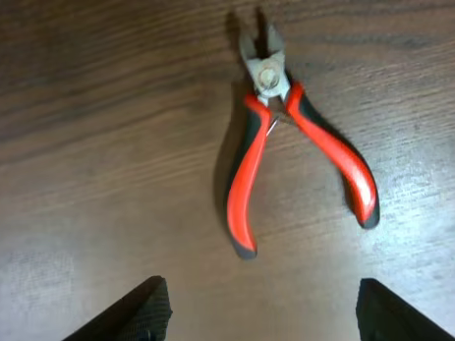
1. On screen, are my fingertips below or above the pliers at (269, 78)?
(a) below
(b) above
a
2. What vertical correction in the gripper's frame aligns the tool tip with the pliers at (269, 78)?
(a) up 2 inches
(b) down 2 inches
a
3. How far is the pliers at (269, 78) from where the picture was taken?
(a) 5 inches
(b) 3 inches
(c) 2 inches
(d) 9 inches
a
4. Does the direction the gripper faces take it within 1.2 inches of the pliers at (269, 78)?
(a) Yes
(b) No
b
